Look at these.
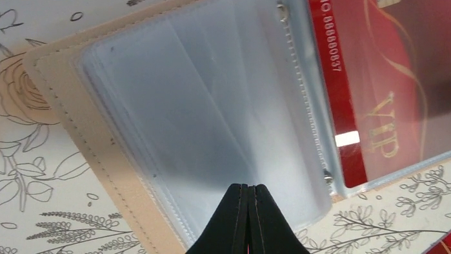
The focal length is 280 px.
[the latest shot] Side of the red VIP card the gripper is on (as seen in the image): left
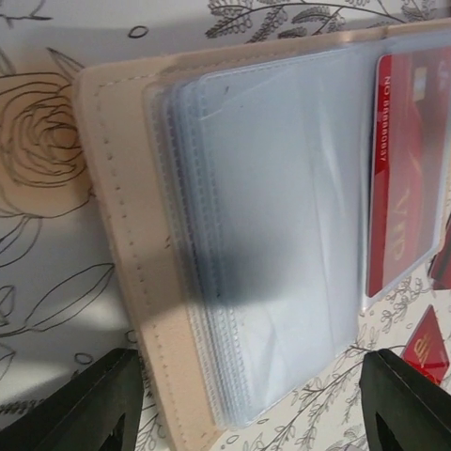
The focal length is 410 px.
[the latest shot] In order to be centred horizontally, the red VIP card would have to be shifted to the left.
